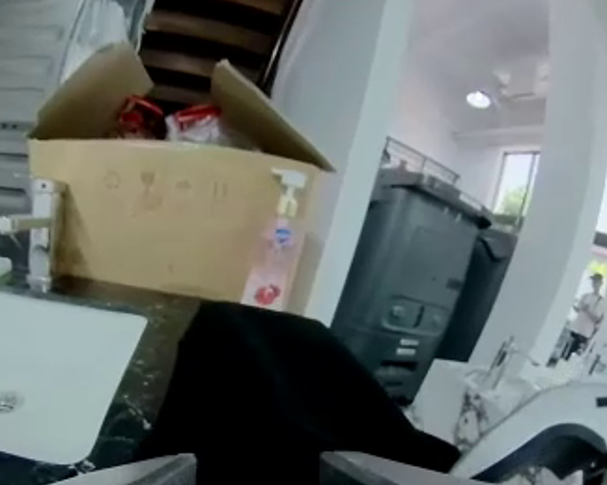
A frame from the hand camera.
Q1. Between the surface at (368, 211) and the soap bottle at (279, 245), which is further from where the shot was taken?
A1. Of the soap bottle at (279, 245) and the surface at (368, 211), the more remote from the camera is the surface at (368, 211).

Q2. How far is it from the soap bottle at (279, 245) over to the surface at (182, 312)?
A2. In the real scene, the soap bottle at (279, 245) and the surface at (182, 312) are separated by 19 centimeters, point to point.

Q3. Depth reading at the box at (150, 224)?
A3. As far as I can tell, the box at (150, 224) is 45 centimeters from the camera.

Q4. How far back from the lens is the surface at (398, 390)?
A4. The depth of the surface at (398, 390) is 109 centimeters.

